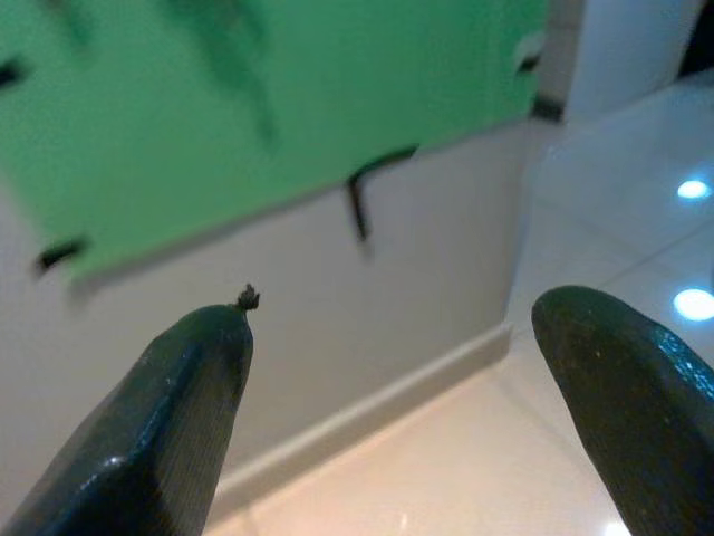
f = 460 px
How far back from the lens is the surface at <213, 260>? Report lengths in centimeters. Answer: ~50.6 cm
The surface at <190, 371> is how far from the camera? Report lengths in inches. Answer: ~2.8 in
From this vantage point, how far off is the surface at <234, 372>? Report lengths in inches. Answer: ~3.5 in
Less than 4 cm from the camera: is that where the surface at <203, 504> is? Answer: no
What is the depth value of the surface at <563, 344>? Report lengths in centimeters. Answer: ~9.1 cm
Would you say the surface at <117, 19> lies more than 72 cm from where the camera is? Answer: no
